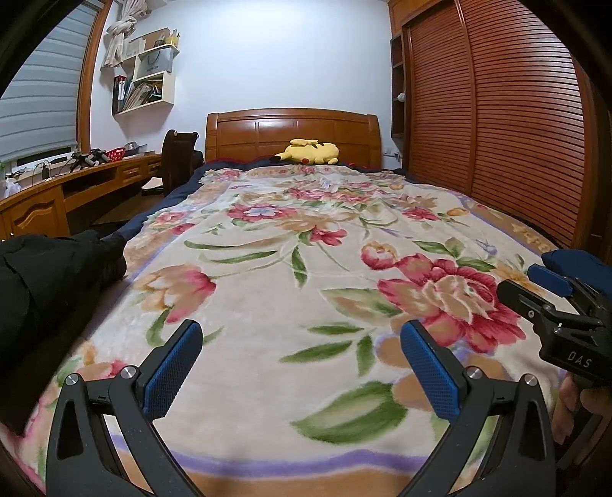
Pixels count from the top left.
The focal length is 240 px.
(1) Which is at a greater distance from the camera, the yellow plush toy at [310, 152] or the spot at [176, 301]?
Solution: The yellow plush toy at [310, 152] is further away.
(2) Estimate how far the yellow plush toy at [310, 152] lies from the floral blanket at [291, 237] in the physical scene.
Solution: ~1.055 m
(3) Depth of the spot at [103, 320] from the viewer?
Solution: Estimated at 0.201 m.
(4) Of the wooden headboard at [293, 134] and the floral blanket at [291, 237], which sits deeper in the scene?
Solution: the wooden headboard
